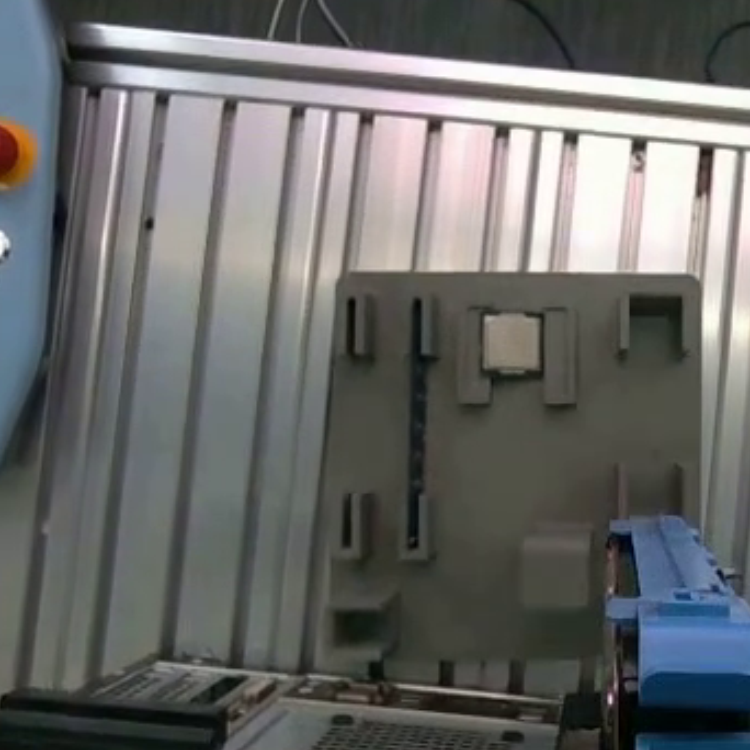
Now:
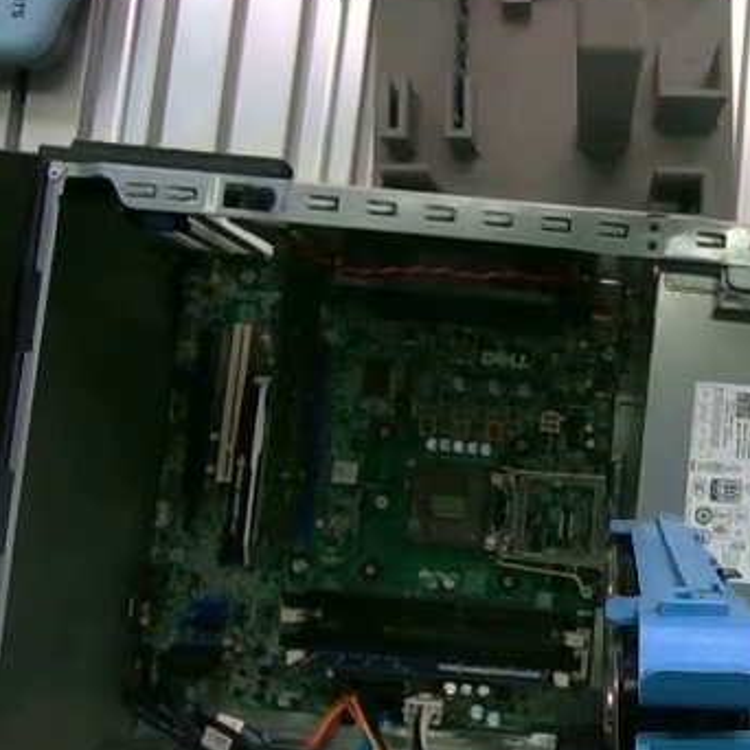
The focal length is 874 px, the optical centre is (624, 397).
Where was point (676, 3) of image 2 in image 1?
[641, 387]
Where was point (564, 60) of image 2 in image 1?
[525, 457]
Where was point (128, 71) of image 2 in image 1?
[83, 465]
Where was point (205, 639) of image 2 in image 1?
out of view
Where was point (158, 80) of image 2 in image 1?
[114, 474]
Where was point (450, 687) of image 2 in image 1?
out of view
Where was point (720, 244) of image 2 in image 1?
out of view
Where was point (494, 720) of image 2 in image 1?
out of view
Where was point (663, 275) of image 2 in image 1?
out of view
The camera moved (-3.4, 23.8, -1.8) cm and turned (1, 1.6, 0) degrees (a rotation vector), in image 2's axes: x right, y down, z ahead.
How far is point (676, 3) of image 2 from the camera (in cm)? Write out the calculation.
In image 1: (641, 387)
Lens distortion: small
With the camera's turn undone = (641, 387) rotated by (-1, -1.6, 0) degrees = (617, 402)
Shift in y = 402 - 3 = 399 px
Pixels from centre = 402 - 397 = 5 px
Depth = (focal length × move down - pixels from centre × move ahead) / shift = (874 × 23.8 - 5 × (-1.8)) / 399 = (20801.2 - (-9)) / 399 = 20810.2 / 399 = 52.2 cm
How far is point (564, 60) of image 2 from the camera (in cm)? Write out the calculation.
In image 1: (525, 457)
Lens distortion: small
With the camera's turn undone = (525, 457) rotated by (-1, -1.6, 0) degrees = (500, 473)
Shift in y = 473 - 60 = 413 px
Pixels from centre = 473 - 397 = 76 px
Depth = (focal length × move down - pixels from centre × move ahead) / shift = (874 × 23.8 - 76 × (-1.8)) / 413 = (20801.2 - (-136.8)) / 413 = 20938 / 413 = 50.7 cm
